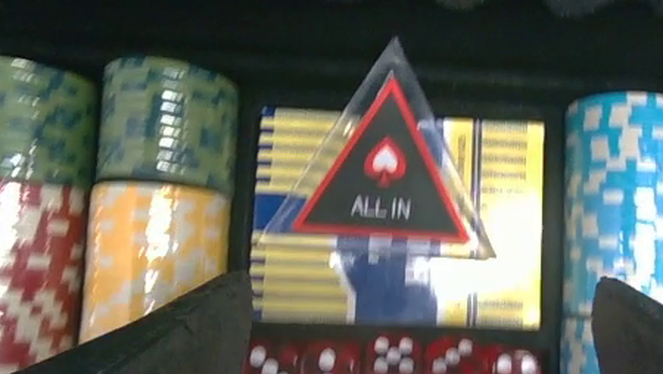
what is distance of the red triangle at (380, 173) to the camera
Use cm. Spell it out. Nineteen centimetres
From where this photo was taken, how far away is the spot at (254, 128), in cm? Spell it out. Twenty-one centimetres
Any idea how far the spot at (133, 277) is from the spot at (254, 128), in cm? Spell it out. Six centimetres
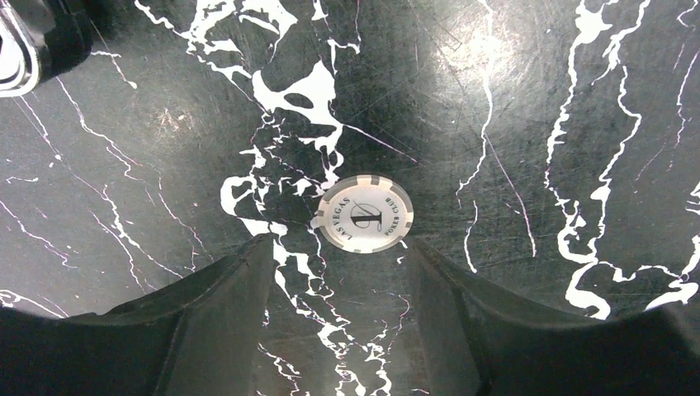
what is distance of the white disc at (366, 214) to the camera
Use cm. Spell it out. Fifteen centimetres
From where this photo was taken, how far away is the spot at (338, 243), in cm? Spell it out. Sixteen centimetres
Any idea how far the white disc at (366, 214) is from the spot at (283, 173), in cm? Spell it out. Four centimetres
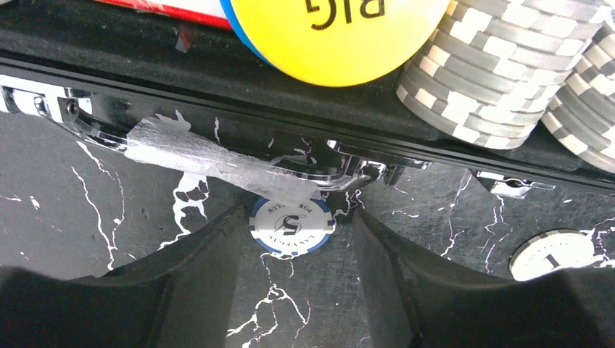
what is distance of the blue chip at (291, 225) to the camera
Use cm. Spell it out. Fifteen centimetres
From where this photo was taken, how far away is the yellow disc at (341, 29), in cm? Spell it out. Seven centimetres
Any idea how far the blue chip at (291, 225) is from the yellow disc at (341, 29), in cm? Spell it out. Ten centimetres
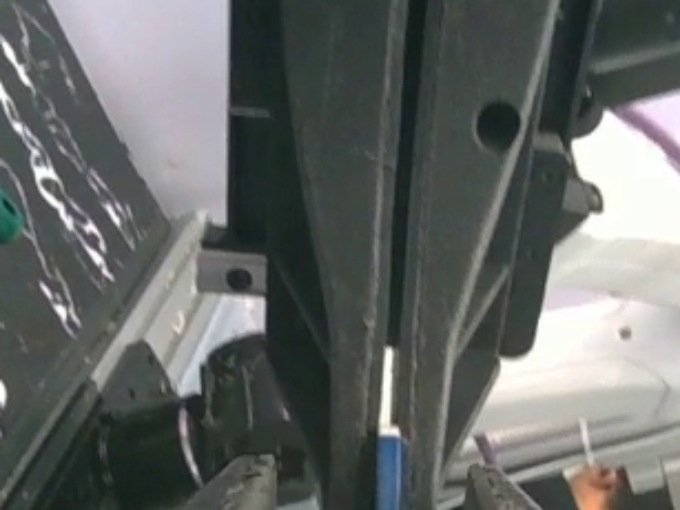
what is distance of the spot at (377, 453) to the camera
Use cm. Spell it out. Fourteen centimetres
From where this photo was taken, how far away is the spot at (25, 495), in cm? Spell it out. Forty-eight centimetres
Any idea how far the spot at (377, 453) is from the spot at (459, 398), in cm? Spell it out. Five centimetres
